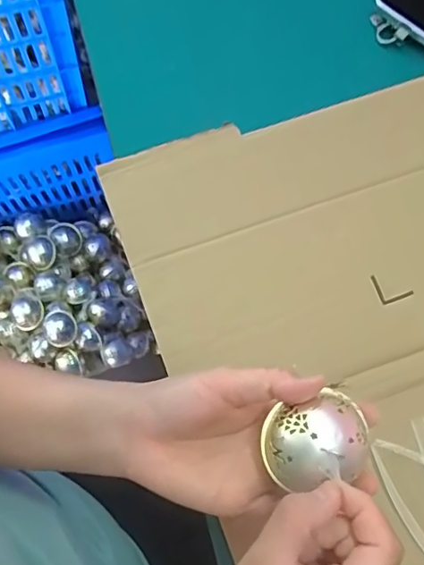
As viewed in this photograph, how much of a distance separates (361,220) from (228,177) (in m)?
0.119

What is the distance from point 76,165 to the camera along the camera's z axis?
3.466 ft

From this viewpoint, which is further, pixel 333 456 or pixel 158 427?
pixel 158 427

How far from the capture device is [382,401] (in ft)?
1.315

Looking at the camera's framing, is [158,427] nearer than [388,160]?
Yes

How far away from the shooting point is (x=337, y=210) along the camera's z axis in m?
0.470

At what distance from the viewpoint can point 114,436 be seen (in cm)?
30.3

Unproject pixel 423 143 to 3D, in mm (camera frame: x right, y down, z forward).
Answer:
(185, -116, 496)

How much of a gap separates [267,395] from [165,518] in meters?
0.270

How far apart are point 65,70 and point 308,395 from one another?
78.0cm

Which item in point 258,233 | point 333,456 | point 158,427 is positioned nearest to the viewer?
point 333,456

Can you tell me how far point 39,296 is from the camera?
103.4 centimetres

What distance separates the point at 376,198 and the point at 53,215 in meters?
0.817

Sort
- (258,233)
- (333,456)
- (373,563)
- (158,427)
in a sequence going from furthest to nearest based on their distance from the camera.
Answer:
(258,233), (158,427), (333,456), (373,563)

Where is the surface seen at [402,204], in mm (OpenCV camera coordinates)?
(161, -62, 472)

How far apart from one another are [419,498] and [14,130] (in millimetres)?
883

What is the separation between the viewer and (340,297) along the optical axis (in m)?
0.438

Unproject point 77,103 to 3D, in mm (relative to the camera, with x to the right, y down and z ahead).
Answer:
(-228, -293, 979)

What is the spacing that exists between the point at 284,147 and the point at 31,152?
61.0cm

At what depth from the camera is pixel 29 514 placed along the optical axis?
351mm

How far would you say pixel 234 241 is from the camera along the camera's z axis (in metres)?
0.463

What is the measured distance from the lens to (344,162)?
0.488 metres
